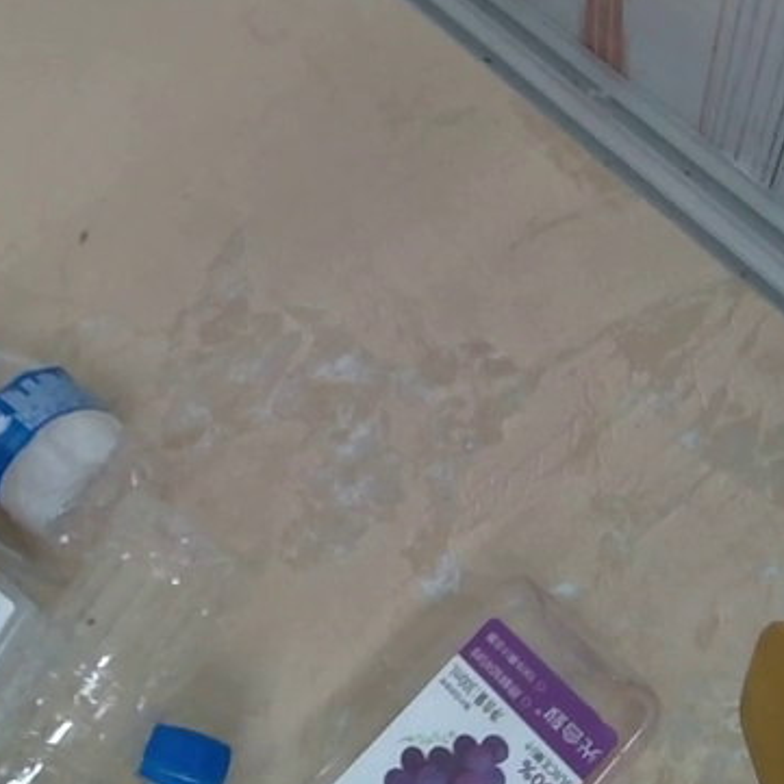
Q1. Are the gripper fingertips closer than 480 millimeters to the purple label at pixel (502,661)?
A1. yes

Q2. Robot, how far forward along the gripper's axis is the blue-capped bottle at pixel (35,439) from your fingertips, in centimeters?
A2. approx. 23 centimeters

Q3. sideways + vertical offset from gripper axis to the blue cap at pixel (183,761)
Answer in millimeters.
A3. left 46 millimeters, then down 184 millimeters

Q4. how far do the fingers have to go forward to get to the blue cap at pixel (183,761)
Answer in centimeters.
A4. approx. 13 centimeters

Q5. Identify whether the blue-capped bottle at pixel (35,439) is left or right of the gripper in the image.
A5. left

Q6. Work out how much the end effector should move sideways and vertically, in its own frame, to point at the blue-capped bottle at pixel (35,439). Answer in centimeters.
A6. left 12 centimeters, then down 12 centimeters

